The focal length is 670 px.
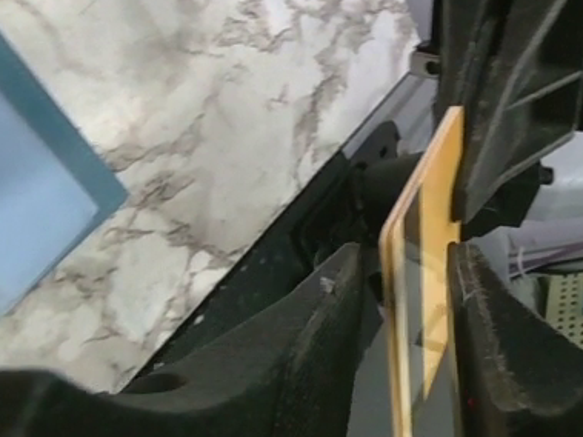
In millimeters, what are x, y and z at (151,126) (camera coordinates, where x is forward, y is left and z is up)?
(372, 71, 49)

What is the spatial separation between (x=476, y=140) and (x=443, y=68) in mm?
27

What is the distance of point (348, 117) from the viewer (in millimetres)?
546

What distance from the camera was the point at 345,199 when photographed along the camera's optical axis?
504 mm

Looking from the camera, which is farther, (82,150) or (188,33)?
(188,33)

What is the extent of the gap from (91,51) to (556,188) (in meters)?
0.29

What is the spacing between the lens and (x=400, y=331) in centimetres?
15.6

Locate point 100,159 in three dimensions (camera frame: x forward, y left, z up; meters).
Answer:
(0.312, 0.080, 0.026)

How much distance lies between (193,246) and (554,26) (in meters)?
0.23

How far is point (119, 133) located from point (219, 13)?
0.403 ft

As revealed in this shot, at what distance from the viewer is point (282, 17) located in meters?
0.49

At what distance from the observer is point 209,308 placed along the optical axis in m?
0.39

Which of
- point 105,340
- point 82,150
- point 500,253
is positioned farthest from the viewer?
point 500,253

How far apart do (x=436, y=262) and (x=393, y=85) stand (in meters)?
0.47

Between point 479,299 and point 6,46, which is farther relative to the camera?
point 6,46

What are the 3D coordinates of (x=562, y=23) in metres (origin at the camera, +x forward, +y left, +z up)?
(0.205, -0.089, 0.065)

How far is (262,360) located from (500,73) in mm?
132

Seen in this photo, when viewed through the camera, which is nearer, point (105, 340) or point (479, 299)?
point (479, 299)

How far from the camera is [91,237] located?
331mm

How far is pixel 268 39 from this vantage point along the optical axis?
47.1cm

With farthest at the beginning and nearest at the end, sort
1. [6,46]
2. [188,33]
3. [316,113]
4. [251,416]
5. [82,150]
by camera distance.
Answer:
1. [316,113]
2. [188,33]
3. [82,150]
4. [6,46]
5. [251,416]

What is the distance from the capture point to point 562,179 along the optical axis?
426 millimetres

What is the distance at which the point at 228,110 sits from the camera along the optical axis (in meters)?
0.42
